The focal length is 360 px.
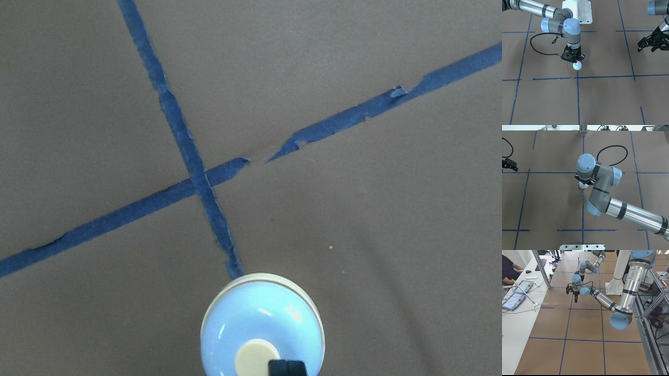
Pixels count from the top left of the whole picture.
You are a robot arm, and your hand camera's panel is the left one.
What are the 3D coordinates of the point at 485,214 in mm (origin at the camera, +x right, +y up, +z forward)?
(125, -15, 195)

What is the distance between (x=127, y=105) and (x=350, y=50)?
0.449 ft

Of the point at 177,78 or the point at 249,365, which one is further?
the point at 177,78

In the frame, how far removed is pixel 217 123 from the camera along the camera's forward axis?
21.3 cm

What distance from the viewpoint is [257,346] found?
0.516 feet

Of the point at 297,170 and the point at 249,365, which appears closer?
the point at 249,365

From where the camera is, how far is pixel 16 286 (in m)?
0.217

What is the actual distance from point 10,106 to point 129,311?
0.148 m

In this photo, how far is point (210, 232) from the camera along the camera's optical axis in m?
0.208

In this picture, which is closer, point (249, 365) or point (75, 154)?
point (249, 365)

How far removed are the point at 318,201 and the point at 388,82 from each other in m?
0.079

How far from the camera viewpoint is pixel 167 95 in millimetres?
218

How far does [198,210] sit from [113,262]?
0.193ft

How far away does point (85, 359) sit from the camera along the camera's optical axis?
0.686 feet

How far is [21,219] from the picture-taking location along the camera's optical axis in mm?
220

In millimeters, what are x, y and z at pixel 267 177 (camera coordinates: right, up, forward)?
(9, 5, 208)

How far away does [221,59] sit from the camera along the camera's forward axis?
0.217 meters
